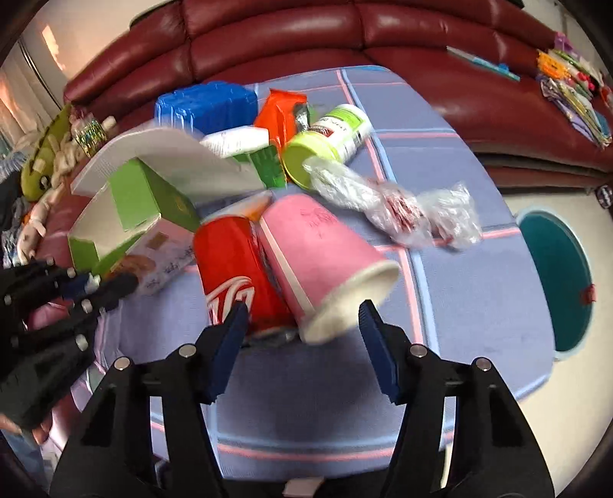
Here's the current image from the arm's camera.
<question>How far into the scene is the spot at <139, 372>, counting from the camera? Round it.</question>
<answer>Approx. 6 centimeters.</answer>
<question>How far into the scene is the spot at <451, 158>, counting from the camera? Round it.</question>
<answer>Approx. 22 centimeters.</answer>
<question>How far into the scene is the spot at <347, 326>, counting from the camera? Round it.</question>
<answer>Approx. 16 centimeters.</answer>
<question>How far into the scene is the spot at <276, 399>, counting from the camera? Round it.</question>
<answer>Approx. 15 centimeters.</answer>
<question>How far into the scene is the spot at <220, 69>, counting from the camera? Round it.</question>
<answer>Approx. 71 centimeters.</answer>
<question>How far into the scene is the spot at <360, 141>, counting from the camera? Round it.</question>
<answer>Approx. 22 centimeters.</answer>
<question>Between the spot at <347, 326> and the spot at <155, 168>, what's the distance? Round it.</question>
<answer>Approx. 20 centimeters.</answer>
